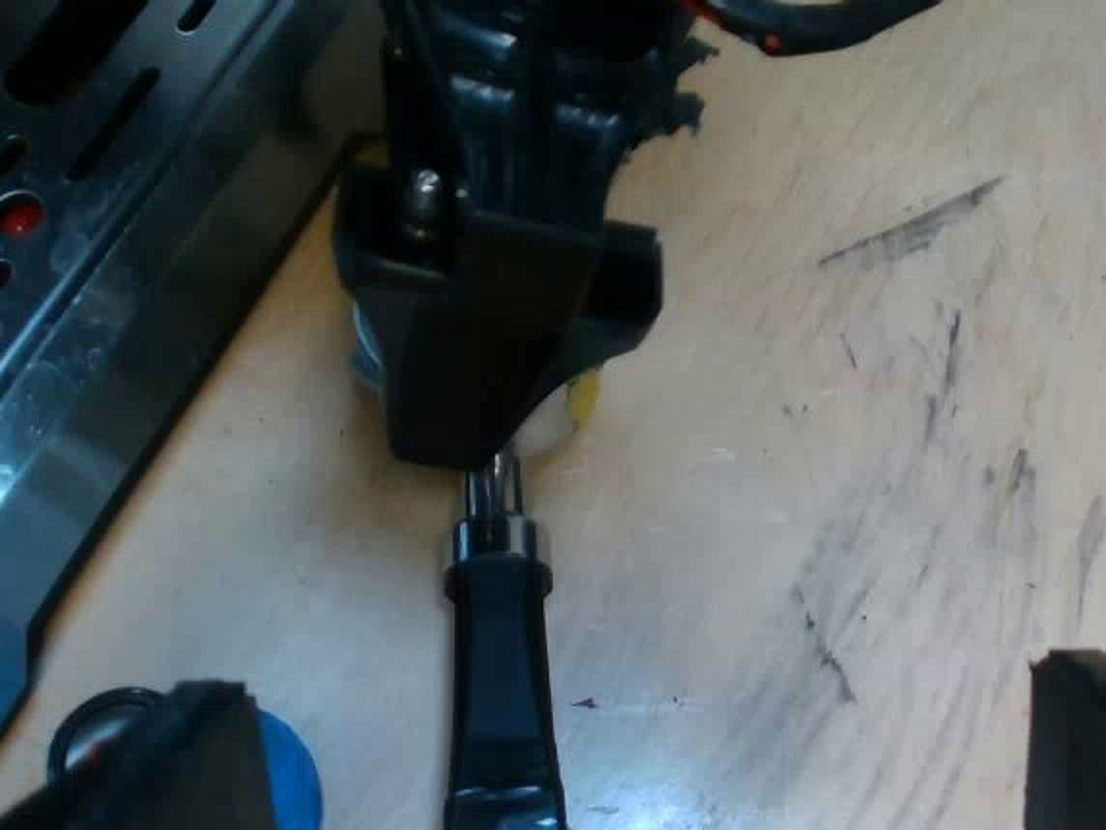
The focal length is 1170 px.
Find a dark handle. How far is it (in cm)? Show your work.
Location: (507, 827)
Edges: (455, 721), (552, 721)
Size in the image = 552 - 455 = 97 px
Real size ≈ 2.1 cm
Distance = focal length × real size / size in the image = 1170 × 2.1 / 97 = 25.3 cm
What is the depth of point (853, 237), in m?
0.348
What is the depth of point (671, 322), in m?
0.330
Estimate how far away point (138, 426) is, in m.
0.270
